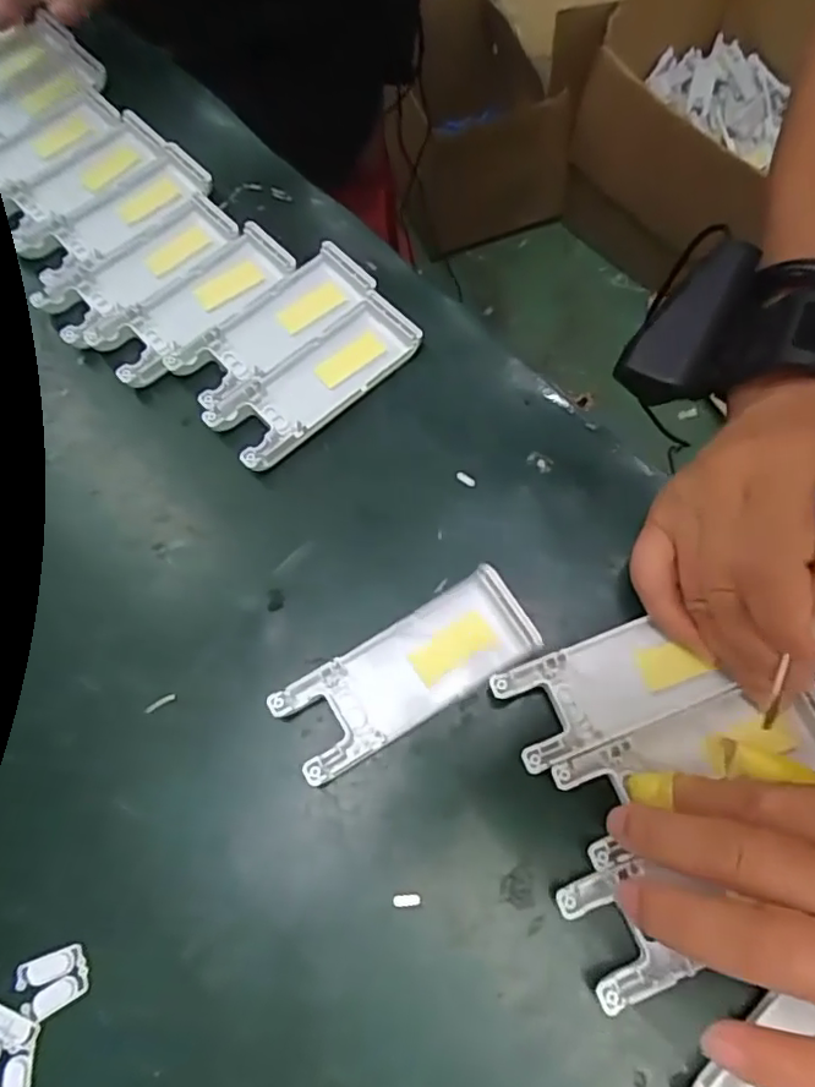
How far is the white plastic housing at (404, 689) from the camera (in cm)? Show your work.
Opposite edges: (301, 772), (535, 628)
Actual size ≈ 11.1 cm
Size in the image = sqrt((535 - 301)^2 + (772 - 628)^2) = 275 px
Focal length ≈ 690 px
Depth = focal length * actual size / size in the image = 690 * 11.1 / 275 = 27.9 cm
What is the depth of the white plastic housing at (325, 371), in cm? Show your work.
Opposite edges: (239, 460), (413, 323)
Actual size ≈ 10.5 cm
Size in the image = sqrt((413 - 239)^2 + (460 - 323)^2) = 221 px
Depth = focal length * actual size / size in the image = 690 * 10.5 / 221 = 32.8 cm
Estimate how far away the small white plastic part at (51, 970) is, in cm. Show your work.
Opposite edges: (15, 979), (85, 957)
Actual size ≈ 2.6 cm
Size in the image = sqrt((85 - 15)^2 + (979 - 957)^2) = 73 px
Depth = focal length * actual size / size in the image = 690 * 2.6 / 73 = 24.6 cm
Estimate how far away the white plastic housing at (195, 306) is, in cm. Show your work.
Opposite edges: (266, 234), (124, 384)
Actual size ≈ 10.5 cm
Size in the image = sqrt((266 - 124)^2 + (384 - 234)^2) = 207 px
Depth = focal length * actual size / size in the image = 690 * 10.5 / 207 = 35.0 cm
